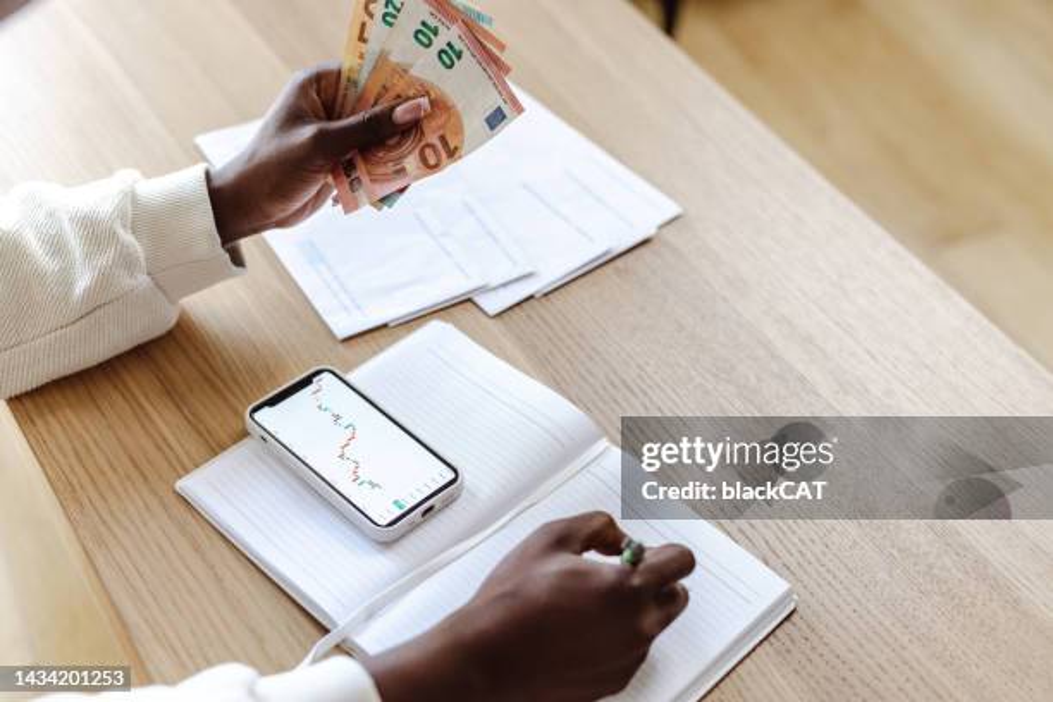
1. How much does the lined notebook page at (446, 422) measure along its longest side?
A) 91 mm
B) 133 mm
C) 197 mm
C
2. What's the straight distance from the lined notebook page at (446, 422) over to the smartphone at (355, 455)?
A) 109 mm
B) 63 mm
B
